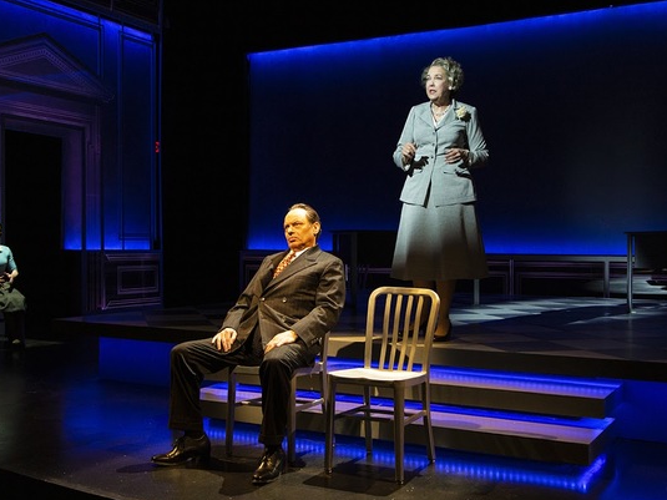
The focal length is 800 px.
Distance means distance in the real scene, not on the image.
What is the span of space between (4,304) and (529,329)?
4457 millimetres

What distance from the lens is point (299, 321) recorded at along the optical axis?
3532 mm

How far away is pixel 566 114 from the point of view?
8.61 metres

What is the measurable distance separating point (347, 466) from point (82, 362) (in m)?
3.52

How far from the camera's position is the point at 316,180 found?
9.99 metres

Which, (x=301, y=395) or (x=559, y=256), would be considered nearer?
(x=301, y=395)

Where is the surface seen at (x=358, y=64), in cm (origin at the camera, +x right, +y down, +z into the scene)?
(30, -225, 971)

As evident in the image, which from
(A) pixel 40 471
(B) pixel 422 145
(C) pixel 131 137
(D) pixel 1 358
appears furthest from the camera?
(C) pixel 131 137

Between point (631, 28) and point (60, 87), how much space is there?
600cm

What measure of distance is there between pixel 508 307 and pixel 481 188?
243 centimetres

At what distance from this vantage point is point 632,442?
3.89 meters

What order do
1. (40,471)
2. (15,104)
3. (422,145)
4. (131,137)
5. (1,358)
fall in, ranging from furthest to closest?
(131,137) → (15,104) → (1,358) → (422,145) → (40,471)

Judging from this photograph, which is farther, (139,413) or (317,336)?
(139,413)

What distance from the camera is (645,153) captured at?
8.29 metres

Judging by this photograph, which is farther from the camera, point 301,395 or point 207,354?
point 301,395

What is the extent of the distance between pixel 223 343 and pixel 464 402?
124 centimetres

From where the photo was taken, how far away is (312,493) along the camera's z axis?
3.07m

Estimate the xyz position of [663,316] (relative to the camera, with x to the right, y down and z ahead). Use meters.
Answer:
(2.51, 0.50, 6.14)

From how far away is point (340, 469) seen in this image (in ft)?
11.2

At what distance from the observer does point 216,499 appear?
2.98 metres

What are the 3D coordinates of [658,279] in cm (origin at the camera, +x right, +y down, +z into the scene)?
(317, 29, 786)

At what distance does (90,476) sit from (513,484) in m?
1.70

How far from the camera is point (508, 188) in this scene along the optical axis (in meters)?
8.90
